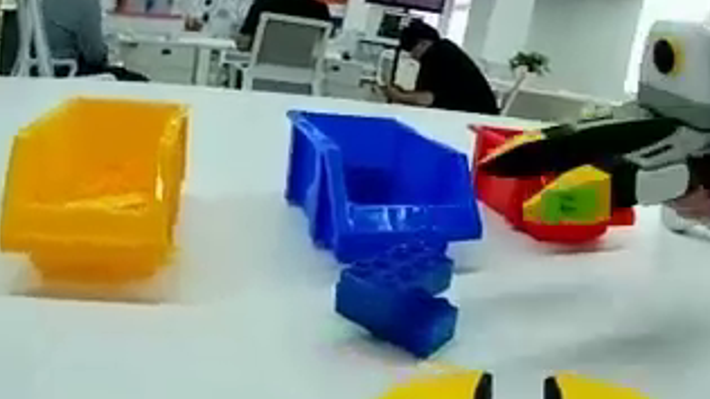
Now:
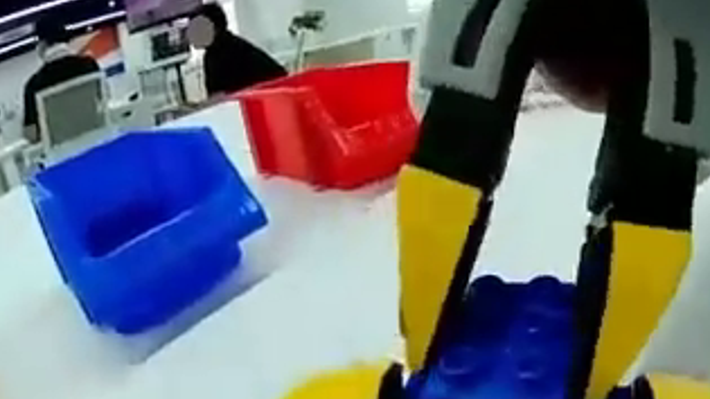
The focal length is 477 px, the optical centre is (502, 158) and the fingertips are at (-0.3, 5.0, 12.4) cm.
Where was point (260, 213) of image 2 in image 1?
[478, 232]
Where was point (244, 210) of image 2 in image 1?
[469, 226]
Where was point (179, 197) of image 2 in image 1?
[415, 186]
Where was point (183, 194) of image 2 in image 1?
[422, 188]
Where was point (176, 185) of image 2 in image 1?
[417, 178]
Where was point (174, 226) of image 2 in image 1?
[414, 211]
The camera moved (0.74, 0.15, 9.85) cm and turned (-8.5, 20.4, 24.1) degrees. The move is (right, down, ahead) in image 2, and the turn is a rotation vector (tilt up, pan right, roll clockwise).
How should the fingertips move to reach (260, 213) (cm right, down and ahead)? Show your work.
Same point in image 1: (478, 232)
Lens distortion: too large to triangulate
Depth by eye ~ 22.9 cm
Right of the camera ~ -12.9 cm
Down from the camera ~ 2.9 cm
From the fingertips = (right, down, depth) - fingertips = (-12.9, 2.9, 22.9) - (-0.3, 5.0, 12.4) = (-12.6, -2.1, 10.5) cm
Between the fingers? no
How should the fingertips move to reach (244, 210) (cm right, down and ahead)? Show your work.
Same point in image 1: (469, 226)
Lens distortion: too large to triangulate
Depth by eye ~ 22.2 cm
Right of the camera ~ -13.5 cm
Down from the camera ~ 2.7 cm
From the fingertips = (right, down, depth) - fingertips = (-13.5, 2.7, 22.2) - (-0.3, 5.0, 12.4) = (-13.2, -2.3, 9.8) cm
Between the fingers? no
